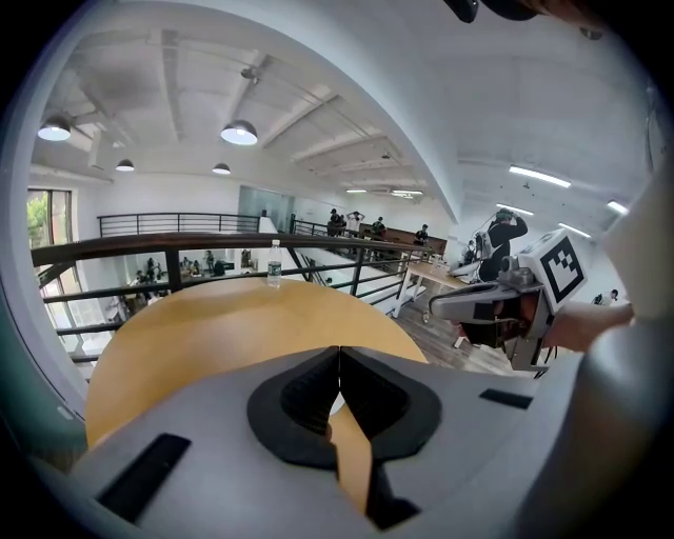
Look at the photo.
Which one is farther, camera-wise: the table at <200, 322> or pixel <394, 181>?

Pixel <394, 181>

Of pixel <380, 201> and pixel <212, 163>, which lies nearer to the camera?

Pixel <212, 163>

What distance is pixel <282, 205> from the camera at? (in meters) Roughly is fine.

Around 6.4 m

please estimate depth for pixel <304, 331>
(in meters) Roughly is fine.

Around 0.5 m

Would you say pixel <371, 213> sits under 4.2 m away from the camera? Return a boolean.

False

